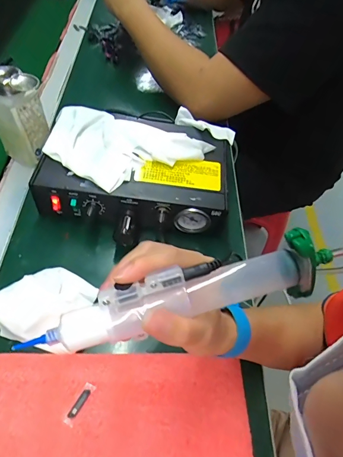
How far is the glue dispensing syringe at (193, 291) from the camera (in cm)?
21.6
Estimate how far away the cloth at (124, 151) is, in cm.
43.5
